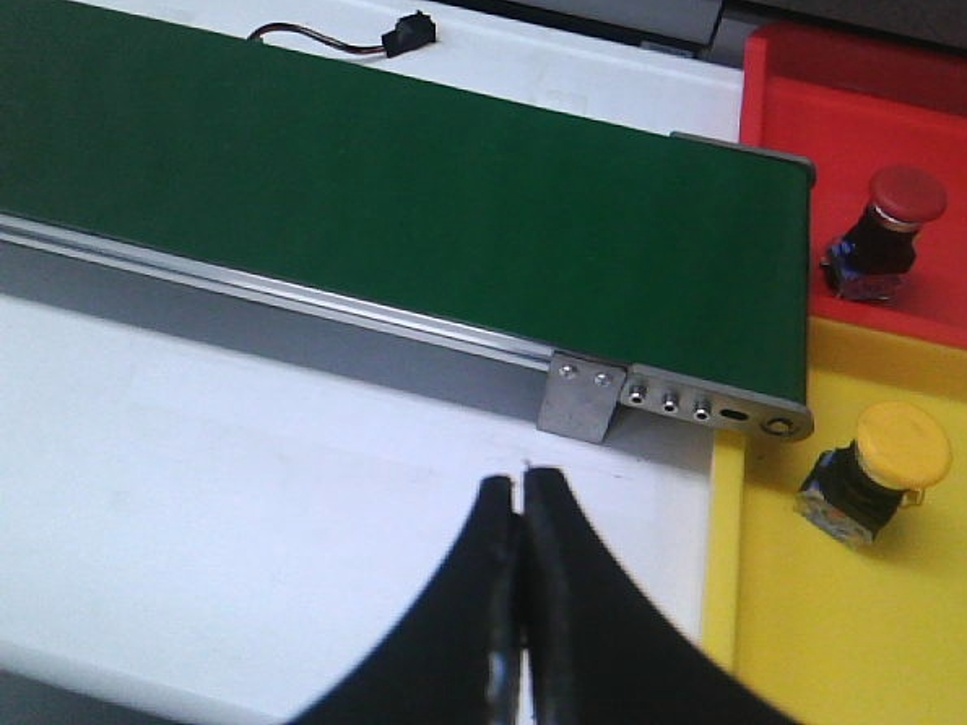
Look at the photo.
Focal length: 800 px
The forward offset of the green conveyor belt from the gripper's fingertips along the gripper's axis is 28 cm.
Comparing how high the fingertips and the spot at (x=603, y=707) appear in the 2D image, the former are higher.
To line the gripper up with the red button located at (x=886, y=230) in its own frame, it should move 18 cm right and 3 cm down.
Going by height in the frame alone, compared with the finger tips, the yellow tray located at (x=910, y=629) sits lower.
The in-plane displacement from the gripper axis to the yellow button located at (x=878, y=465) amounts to 14 cm right and 10 cm down.
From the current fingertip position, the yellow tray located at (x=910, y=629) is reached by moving 17 cm right, 18 cm down and 19 cm forward.
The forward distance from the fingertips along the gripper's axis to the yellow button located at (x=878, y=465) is 18 cm.
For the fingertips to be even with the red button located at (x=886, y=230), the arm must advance 30 cm.
